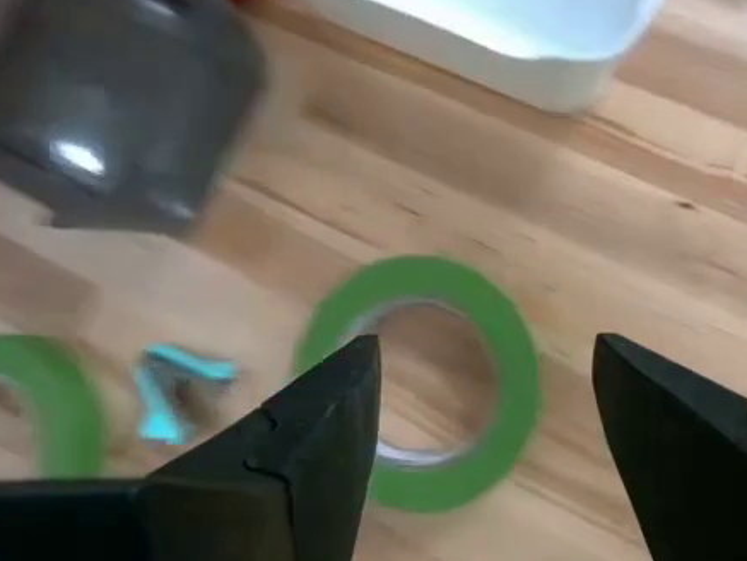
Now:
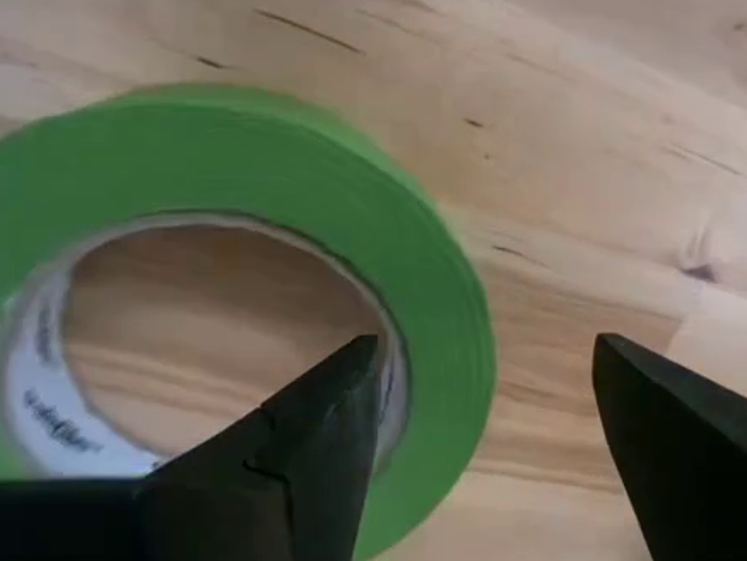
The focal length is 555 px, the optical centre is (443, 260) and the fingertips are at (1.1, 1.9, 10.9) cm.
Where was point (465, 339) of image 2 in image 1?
[525, 388]
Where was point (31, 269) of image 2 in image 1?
[355, 317]
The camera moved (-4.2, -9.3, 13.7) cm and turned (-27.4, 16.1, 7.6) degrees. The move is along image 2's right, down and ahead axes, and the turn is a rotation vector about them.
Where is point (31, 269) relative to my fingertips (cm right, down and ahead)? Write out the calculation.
In image 1: (355, 317)
Lens distortion: small
With the camera's turn undone = (355, 317) rotated by (27.4, -16.1, -7.6) degrees = (158, 58)
Disparity in y = 58 - 269 = -211 px
Pixels from centre = 58 - 260 = -202 px
Depth = (focal length * move down - pixels from centre * move ahead) / disparity = (555 * (-9.3) - (-202) * 13.7) / (-211) = (-5161.5 - (-2767.4)) / (-211) = -2394.1 / (-211) = 11.3 cm
Right of the camera = (x - centre x) * depth / focal length = (31 - 443) * 11.3 / 555 = -8.4 cm
Down from the camera = (y - centre y) * depth / focal length = (269 - 260) * 11.3 / 555 = 0.2 cm
Offset = (right, down, depth) - fingertips = (-8.4, 0.2, 11.3) - (1.1, 1.9, 10.9) = (-9.5, -1.7, 0.4) cm
Between the fingers? no
